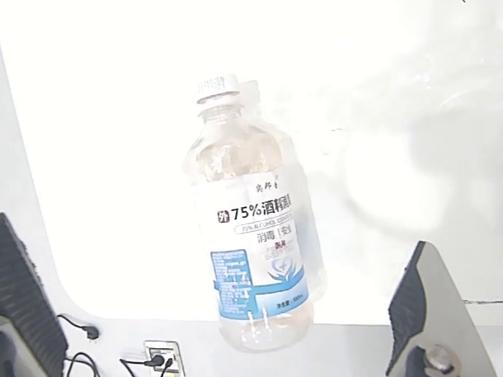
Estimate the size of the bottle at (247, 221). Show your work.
Physical size ≈ 17.6 cm
Opposite edges: (216, 77), (276, 349)
Size in pixels = √((276 - 216)² + (349 - 77)²) = 279 px
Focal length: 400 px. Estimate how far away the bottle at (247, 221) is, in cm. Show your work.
Depth = focal length × physical size / size in pixels = 400 × 17.6 / 279 = 25.2 cm
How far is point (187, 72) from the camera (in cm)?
29.1
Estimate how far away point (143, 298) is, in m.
0.358
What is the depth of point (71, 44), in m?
0.321
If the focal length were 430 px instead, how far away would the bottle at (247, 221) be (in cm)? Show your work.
Depth = focal length × physical size / size in pixels = 430 × 17.6 / 279 = 27.1 cm
